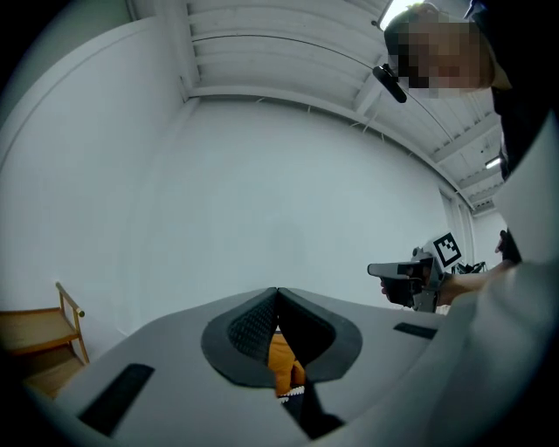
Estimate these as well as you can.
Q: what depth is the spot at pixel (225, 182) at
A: 82.8 cm
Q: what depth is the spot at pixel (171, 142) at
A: 79.6 cm
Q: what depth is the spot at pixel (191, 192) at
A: 77.6 cm
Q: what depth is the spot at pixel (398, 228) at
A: 94.8 cm
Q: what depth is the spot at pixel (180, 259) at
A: 68.5 cm
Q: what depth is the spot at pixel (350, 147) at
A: 104.8 cm
